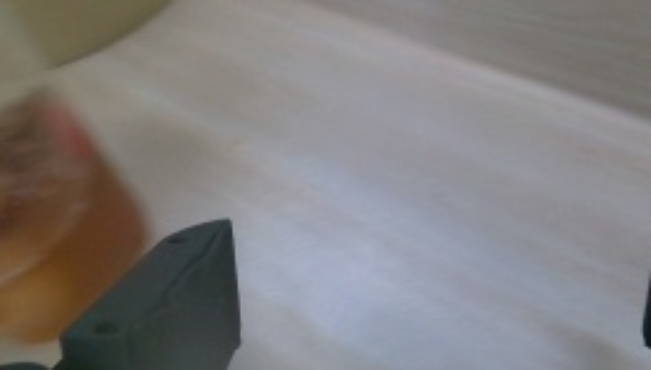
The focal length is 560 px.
Query: What's the camera depth reading for the spot at (21, 353)?
Result: About 16.4 centimeters from the camera.
Query: How far from the camera would you say the spot at (639, 348) is?
Result: The depth is 12.9 centimeters.
Query: Camera-to-spot at (641, 309) range?
Result: The spot at (641, 309) sits about 13.3 centimeters away.
Query: At what distance from the camera does the spot at (78, 109) appear?
Result: About 21.8 centimeters from the camera.
Query: distance the spot at (641, 309) and the spot at (21, 353)
Result: My estimate is 16.8 centimeters.
Query: In three-dimensional space, how far apart are the spot at (78, 109) and the spot at (639, 348)?
Result: Close to 20.0 centimeters.
